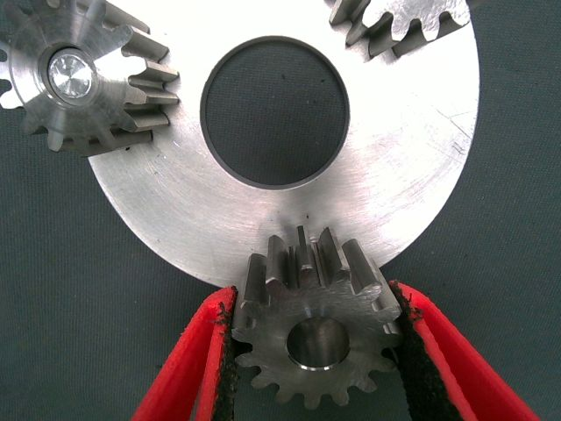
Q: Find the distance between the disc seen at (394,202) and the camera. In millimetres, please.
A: about 124 mm
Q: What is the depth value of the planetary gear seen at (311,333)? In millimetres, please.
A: about 84 mm
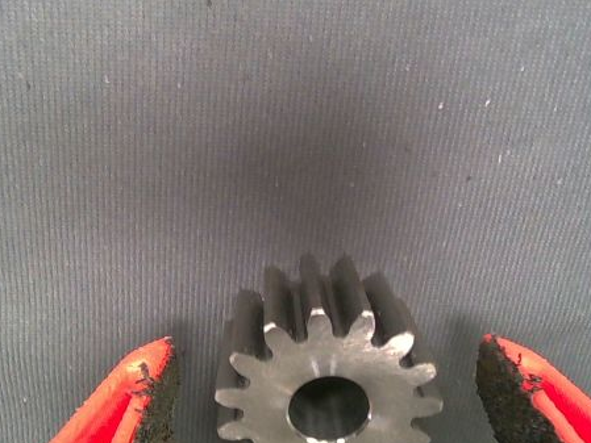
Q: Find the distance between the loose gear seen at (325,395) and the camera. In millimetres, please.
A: about 108 mm
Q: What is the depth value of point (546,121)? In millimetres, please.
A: about 103 mm
